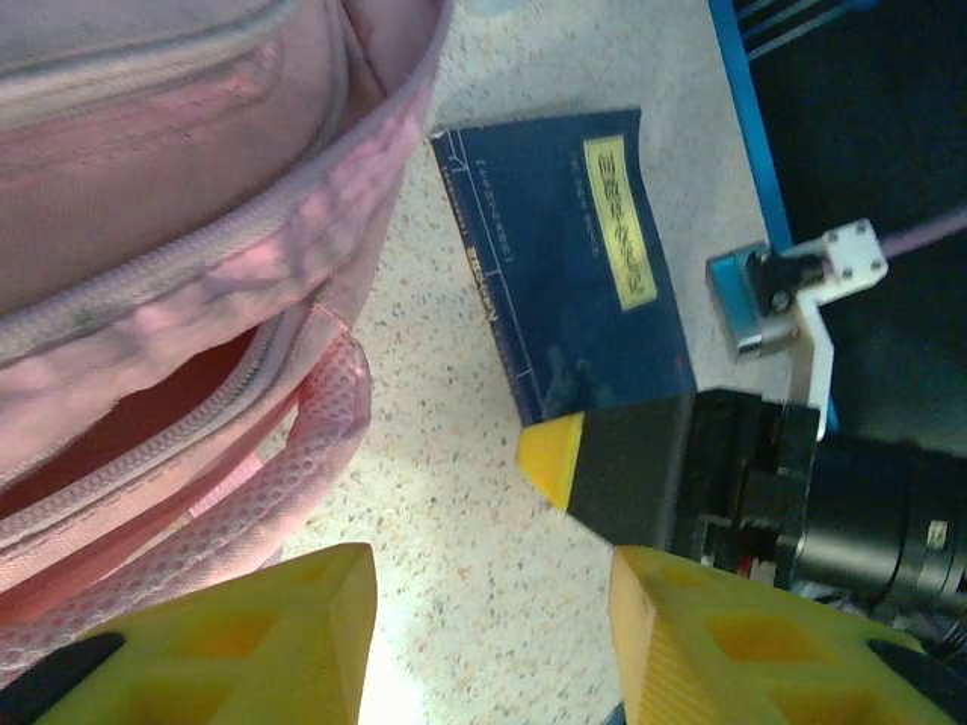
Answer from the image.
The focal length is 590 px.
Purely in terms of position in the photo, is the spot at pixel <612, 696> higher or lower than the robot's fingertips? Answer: lower
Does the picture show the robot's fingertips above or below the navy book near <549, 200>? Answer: below
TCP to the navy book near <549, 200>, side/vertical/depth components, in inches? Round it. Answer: right: 1 inch, up: 0 inches, forward: 9 inches
